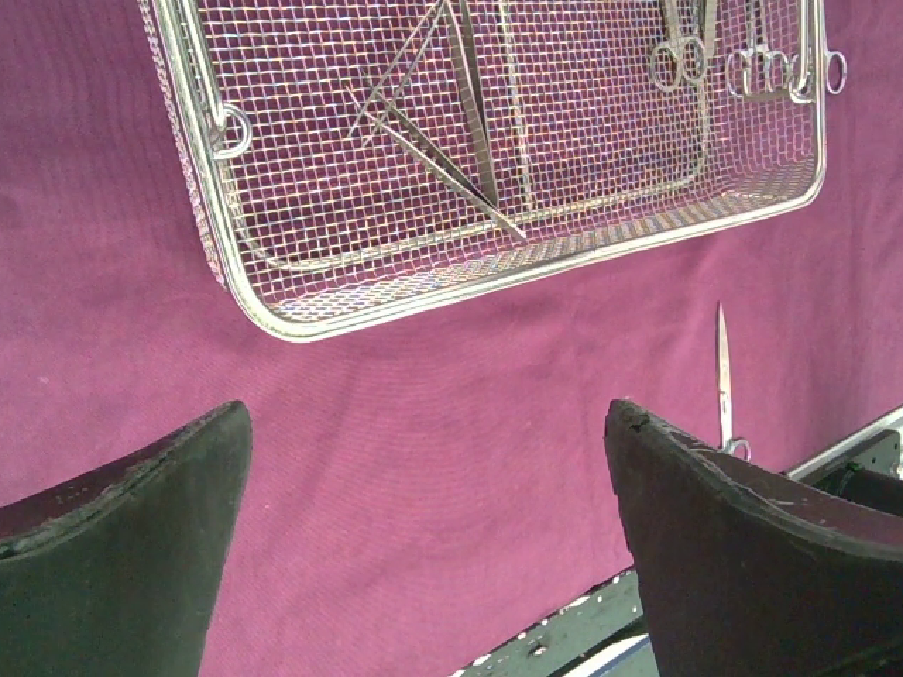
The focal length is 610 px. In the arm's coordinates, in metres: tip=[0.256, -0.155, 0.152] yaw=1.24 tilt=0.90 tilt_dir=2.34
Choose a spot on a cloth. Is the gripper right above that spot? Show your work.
Cloth: pixel (41, 332)
Going straight down, the gripper lands at: (273, 352)
Error right in the picture ≈ -0.087 m
Error up in the picture ≈ 0.013 m
Picture right, in the arm's axes = (cos(yaw), sin(yaw)) = (cos(1.24), sin(1.24)) = (0.325, 0.946)
Picture up, in the arm's axes = (-sin(yaw), cos(yaw)) = (-0.946, 0.325)
Move = error right × picture right + error up × picture up = -0.087 × (0.325, 0.946) + 0.013 × (-0.946, 0.325) = (-0.041, -0.078) m
Goal = tip + move = (0.256, -0.155) + (-0.041, -0.078) = (0.215, -0.233) m
Distance to move = √((-0.041)² + (-0.078)²) = 0.088 m
Lined up (within 0.02 m)? 0.088 ≥ 0.02, so no
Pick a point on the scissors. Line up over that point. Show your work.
Scissors: pixel (677, 71)
Going straight down, the gripper lands at: (273, 352)
Error right in the picture ≈ 0.254 m
Error up in the picture ≈ 0.160 m
Picture right, in the arm's axes = (cos(yaw), sin(yaw)) = (cos(1.24), sin(1.24)) = (0.325, 0.946)
Picture up, in the arm's axes = (-sin(yaw), cos(yaw)) = (-0.946, 0.325)
Move = error right × picture right + error up × picture up = 0.254 × (0.325, 0.946) + 0.160 × (-0.946, 0.325) = (-0.069, 0.292) m
Goal = tip + move = (0.256, -0.155) + (-0.069, 0.292) = (0.187, 0.137) m
Distance to move = √((-0.069)² + 0.292²) = 0.300 m
Lined up already (within 0.02 m)? 0.300 ≥ 0.02, so no
